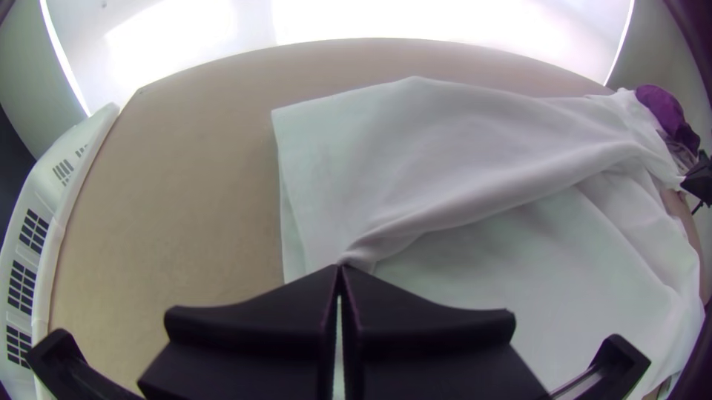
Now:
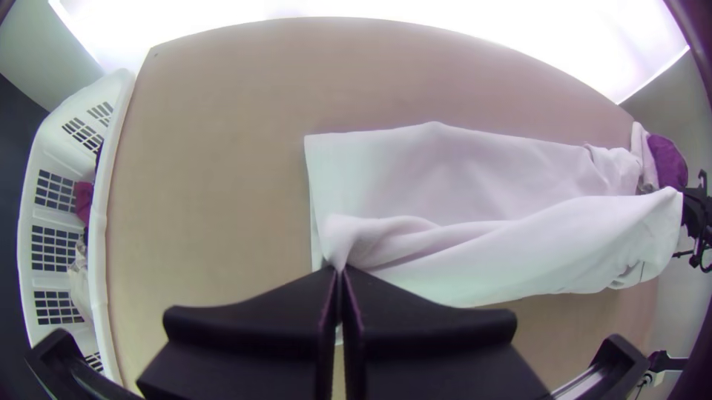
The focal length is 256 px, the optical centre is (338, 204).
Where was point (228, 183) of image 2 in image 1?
[187, 178]
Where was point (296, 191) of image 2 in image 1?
[264, 175]
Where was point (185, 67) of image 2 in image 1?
[165, 95]
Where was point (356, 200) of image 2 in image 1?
[341, 167]
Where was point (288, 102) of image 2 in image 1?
[260, 102]
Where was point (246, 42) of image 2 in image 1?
[224, 69]
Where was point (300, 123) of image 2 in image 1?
[272, 115]
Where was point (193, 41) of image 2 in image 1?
[177, 76]
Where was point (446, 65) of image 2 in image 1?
[424, 60]
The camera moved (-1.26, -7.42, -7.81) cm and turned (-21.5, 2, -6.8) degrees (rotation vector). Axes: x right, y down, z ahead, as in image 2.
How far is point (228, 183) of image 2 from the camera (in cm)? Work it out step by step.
In image 1: (187, 178)
Lens distortion: too large to triangulate
Depth ≈ 22.4 cm
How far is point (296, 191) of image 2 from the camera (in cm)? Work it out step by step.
In image 1: (264, 175)
Lens distortion: small
Corrected for the turn = (264, 175) rotated by (21.5, -2, 6.8) degrees = (254, 56)
Parallax in y = 56 - 191 = -135 px
Pixels from centre = 56 - 204 = -148 px
Depth = (focal length × move down - pixels from centre × move ahead) / parallax = (256 × (-7.42) - (-148) × (-7.81)) / (-135) = (-1899.52 - 1155.88) / (-135) = -3055.4 / (-135) = 22.6 cm
